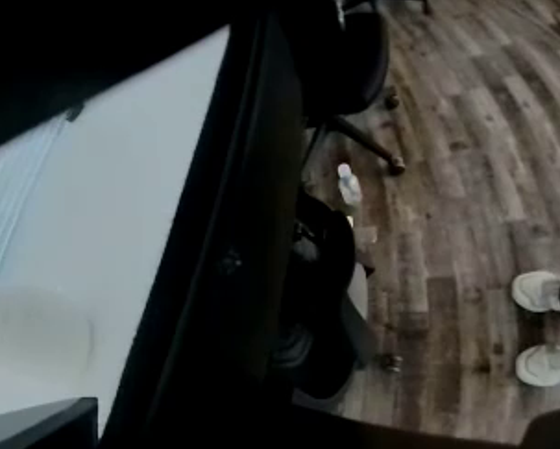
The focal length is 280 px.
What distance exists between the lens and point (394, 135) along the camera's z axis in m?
1.292

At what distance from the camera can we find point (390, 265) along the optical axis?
1.046 metres

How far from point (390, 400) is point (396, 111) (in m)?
1.174

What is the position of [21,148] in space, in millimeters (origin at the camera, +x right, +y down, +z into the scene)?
(-619, -230, 496)

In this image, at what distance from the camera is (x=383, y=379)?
86.4 centimetres

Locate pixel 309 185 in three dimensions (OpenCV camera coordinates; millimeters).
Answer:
(134, -174, 1334)

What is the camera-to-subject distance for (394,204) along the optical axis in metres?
1.149

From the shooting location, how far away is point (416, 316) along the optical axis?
0.932m

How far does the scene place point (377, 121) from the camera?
1.363 metres

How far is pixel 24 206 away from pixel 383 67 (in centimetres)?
113.1

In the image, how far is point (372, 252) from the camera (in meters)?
1.091

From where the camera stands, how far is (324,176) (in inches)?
52.35

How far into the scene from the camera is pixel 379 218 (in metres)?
1.143

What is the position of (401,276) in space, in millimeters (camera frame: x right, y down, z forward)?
(429, 166, 1013)
